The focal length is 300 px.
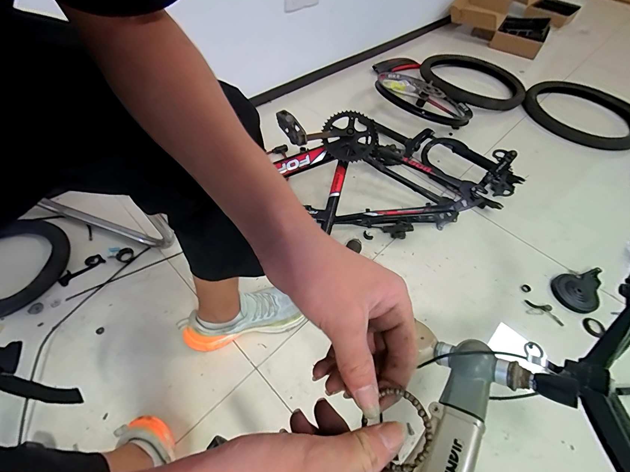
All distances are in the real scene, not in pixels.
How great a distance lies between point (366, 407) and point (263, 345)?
537 mm

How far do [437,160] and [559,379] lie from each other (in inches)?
32.38

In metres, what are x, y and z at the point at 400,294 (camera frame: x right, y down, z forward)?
(0.053, 0.036, 0.187)

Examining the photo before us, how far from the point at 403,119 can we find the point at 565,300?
33.05 inches

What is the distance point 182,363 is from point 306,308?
592 mm

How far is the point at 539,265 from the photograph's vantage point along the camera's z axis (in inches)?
33.82

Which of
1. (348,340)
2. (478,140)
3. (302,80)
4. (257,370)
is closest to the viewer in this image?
(348,340)

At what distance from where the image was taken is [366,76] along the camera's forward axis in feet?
4.650

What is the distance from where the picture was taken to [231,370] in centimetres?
63.9

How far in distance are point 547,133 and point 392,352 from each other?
154.3cm

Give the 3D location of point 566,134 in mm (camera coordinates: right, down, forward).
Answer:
(1045, -422, 1260)

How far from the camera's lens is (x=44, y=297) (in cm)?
68.8

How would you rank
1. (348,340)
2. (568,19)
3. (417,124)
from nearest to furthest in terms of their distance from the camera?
1. (348,340)
2. (417,124)
3. (568,19)

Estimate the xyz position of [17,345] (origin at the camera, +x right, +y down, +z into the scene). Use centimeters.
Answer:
(-37.1, 13.7, 36.5)

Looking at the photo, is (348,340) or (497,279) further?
(497,279)

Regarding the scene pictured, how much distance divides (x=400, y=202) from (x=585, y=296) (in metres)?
0.533

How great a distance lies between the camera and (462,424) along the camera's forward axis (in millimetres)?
441

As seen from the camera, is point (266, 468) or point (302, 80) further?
point (302, 80)

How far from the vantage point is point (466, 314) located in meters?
0.760

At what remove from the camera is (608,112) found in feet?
4.617

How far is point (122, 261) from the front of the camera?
76.3 cm

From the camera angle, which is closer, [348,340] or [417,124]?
[348,340]

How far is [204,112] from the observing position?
0.227 m
